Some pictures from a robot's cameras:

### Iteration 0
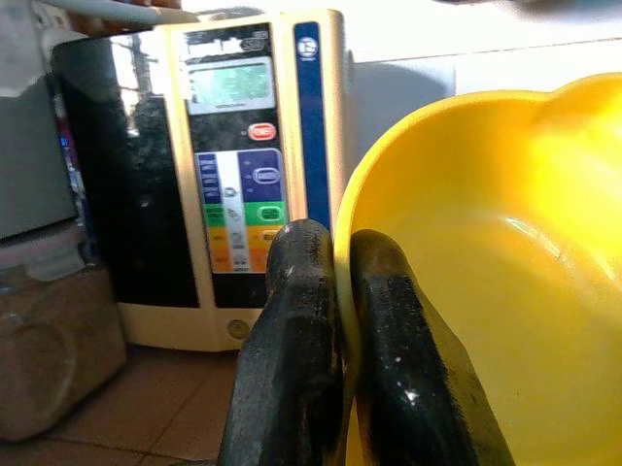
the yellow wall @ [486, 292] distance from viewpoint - 14.2 cm
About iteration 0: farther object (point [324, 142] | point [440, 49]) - point [440, 49]

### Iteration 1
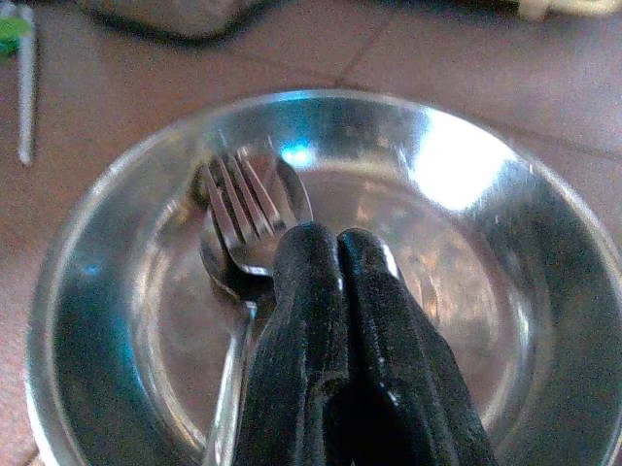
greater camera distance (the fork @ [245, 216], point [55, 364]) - the fork @ [245, 216]
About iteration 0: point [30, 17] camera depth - 30.3 cm

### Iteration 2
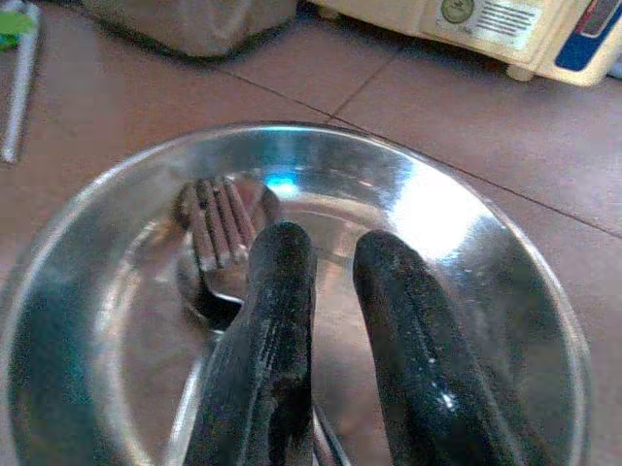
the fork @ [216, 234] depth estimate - 15.2 cm
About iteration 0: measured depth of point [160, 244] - 32.8 cm

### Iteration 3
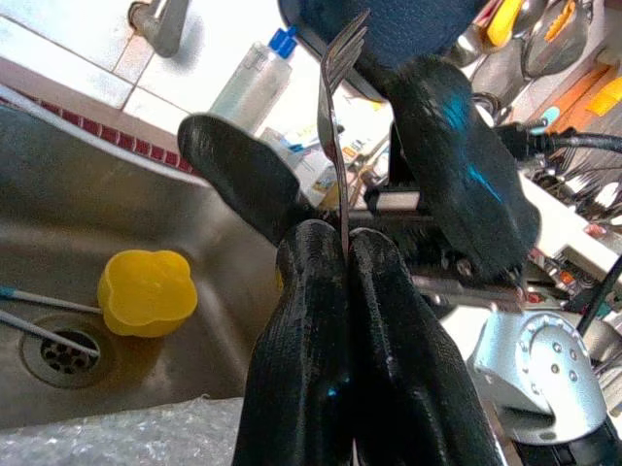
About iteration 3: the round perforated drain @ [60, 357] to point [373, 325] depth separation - 30.5 cm
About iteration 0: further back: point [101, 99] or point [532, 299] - point [101, 99]
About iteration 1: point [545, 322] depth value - 13.2 cm
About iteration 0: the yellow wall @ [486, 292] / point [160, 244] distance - 26.8 cm
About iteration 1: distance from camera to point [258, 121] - 16.7 cm
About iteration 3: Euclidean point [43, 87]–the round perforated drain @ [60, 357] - 26.9 cm
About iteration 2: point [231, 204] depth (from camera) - 16.0 cm
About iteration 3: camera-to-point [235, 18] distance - 49.2 cm
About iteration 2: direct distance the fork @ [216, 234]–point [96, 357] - 5.8 cm
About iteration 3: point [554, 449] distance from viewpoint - 21.4 cm
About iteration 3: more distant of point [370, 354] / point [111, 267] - point [111, 267]
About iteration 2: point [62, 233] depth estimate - 12.2 cm
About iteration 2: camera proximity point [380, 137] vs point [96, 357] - point [96, 357]
